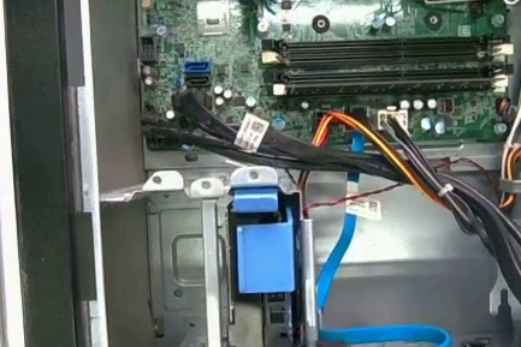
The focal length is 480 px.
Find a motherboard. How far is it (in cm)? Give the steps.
Position in the image: (285, 9)
Edge pixels: (141, 12), (505, 12)
Apparent size = 505 − 141 = 364 px
True size ≈ 24.5 cm
Distance from the camera = focal length × true size ÷ apparent size = 480 × 24.5 ÷ 364 = 32.3 cm
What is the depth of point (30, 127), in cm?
16.2
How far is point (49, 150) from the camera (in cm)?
16.3
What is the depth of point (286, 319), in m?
0.188
